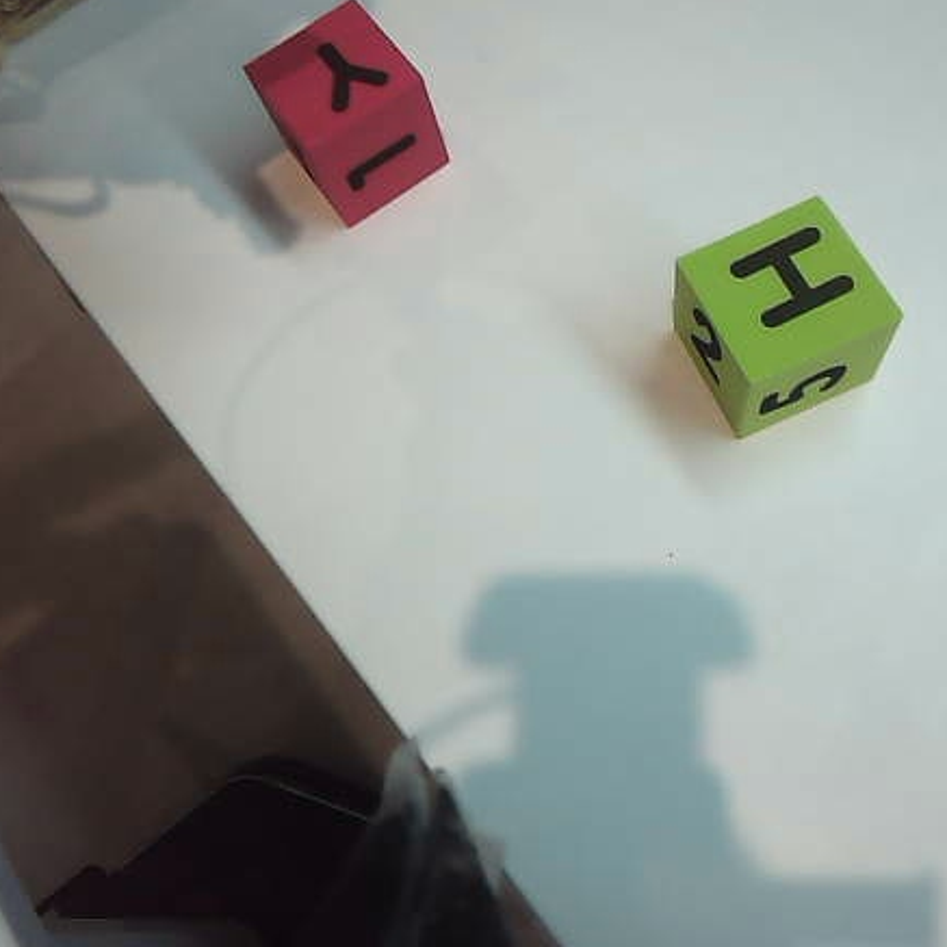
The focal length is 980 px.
Does the red block at [343, 96] lie left or right of the jaws?
In this image, the red block at [343, 96] sits on the gripper's left.

right shift needed to reach the green block at [787, 319]?
yes

Moving forward 20 centimetres along where it's aimed, does the hand stay short of the red block at [343, 96]?
yes

If the hand keeps moving straight where it points, how far until the fingertips are level with the green block at [787, 319]?
For the fingertips to be even with the green block at [787, 319], the arm must advance 21.7 centimetres.

